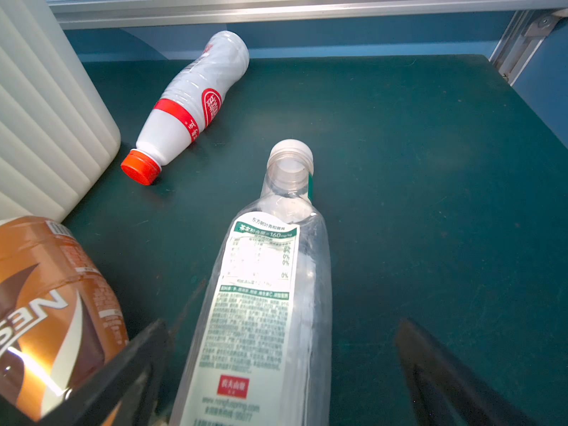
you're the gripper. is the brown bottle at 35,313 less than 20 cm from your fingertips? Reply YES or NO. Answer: YES.
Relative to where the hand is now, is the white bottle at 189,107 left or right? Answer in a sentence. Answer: For alignment with the white bottle at 189,107, the direction of travel is left.
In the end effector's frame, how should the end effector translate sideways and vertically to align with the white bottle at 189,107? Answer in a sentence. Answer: The alignment correction needed for the white bottle at 189,107 in the gripper's frame is 8.8 cm to the left and 5.4 cm up.
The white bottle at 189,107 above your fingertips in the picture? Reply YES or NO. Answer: YES.
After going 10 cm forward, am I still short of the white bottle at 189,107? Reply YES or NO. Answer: YES.
